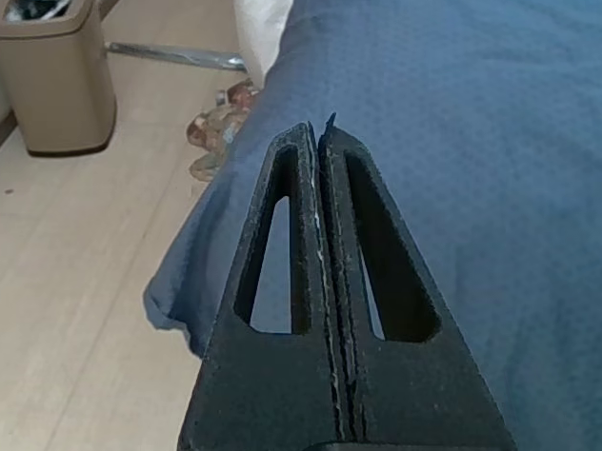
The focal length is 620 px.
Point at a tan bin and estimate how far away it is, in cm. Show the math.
Location: (50, 55)
Endpoints: (1, 74), (106, 53)
Size in pixels = sqrt((106 - 1)**2 + (74 - 53)**2) = 107 px
Actual size ~ 16.8 cm
Distance = focal length * actual size / size in pixels = 620 * 16.8 / 107 = 97.3 cm
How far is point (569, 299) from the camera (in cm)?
31.1
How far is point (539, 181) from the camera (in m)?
0.315
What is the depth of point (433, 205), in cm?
31.4
